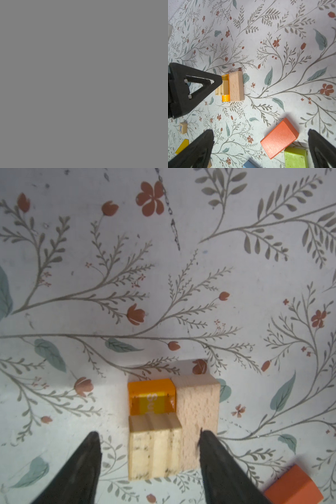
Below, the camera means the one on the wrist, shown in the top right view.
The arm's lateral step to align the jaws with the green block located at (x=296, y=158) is 0.05 metres to the right.
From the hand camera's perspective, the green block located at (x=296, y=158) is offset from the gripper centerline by 0.07 metres down.
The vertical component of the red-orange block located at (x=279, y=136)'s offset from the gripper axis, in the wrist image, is 0.06 metres down.
